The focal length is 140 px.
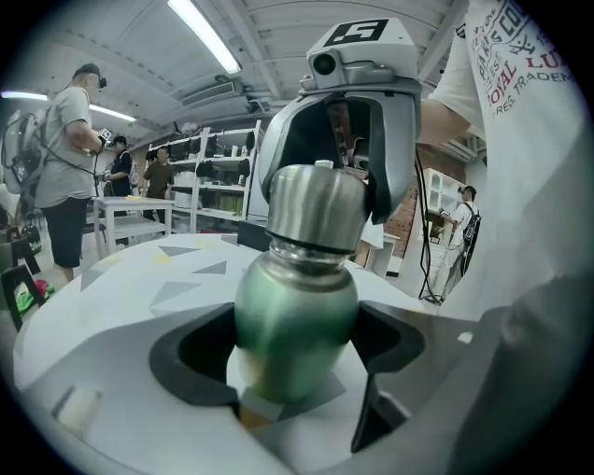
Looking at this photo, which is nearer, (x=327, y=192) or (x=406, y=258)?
(x=327, y=192)

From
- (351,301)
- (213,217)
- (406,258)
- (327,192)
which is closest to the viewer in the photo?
(327,192)

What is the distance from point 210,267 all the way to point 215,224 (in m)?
2.713

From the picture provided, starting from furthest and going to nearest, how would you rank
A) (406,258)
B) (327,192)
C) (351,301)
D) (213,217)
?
(213,217), (406,258), (351,301), (327,192)

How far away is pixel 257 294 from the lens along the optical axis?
65mm

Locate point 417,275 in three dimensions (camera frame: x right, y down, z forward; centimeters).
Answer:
(182.2, 58.8, 173.8)

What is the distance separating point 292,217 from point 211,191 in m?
2.746

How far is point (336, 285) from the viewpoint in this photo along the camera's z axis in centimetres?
6.6

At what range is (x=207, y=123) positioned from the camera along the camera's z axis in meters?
2.269

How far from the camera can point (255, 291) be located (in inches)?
2.58

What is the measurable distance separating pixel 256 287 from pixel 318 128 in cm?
12.8

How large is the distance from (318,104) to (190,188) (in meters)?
2.738

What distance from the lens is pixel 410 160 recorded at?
4.7 centimetres

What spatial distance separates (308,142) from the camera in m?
0.106

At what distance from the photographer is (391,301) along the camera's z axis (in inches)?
8.80

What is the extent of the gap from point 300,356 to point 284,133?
0.135 metres

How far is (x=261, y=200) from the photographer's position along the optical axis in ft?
5.951

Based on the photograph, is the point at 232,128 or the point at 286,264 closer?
the point at 286,264

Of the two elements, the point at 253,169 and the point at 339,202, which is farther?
the point at 253,169

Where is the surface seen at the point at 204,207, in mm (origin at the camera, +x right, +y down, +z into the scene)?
(-1639, -525, 2186)

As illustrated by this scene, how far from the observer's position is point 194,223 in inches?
80.66

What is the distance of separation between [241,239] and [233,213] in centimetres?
189.2

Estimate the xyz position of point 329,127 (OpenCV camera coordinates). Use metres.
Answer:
(0.028, -0.096, 0.102)
